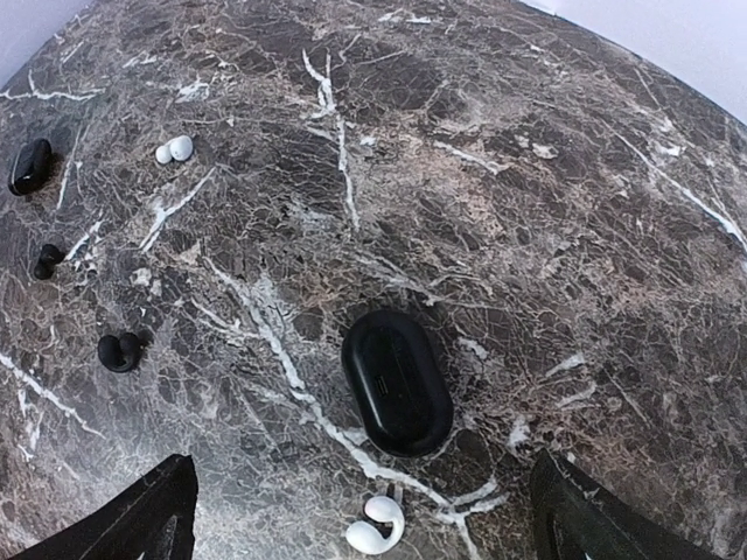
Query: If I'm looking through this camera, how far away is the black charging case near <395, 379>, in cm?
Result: 16.0cm
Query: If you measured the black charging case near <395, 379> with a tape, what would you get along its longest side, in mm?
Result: 65mm
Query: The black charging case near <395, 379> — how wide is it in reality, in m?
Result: 0.037m
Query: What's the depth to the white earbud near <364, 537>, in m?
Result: 0.148m
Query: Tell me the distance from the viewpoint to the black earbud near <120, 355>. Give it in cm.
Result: 19.2cm
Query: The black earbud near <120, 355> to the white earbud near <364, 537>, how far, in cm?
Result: 15.8cm
